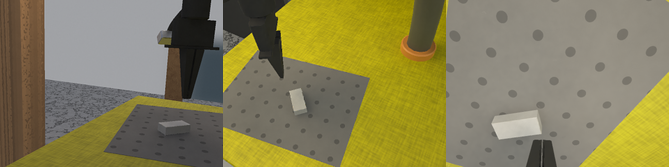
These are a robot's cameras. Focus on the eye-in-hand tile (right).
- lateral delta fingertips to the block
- The horizontal offset in the image from the tool tip to the block is 0.032 m left.
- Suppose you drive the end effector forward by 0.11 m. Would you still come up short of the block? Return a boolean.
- false
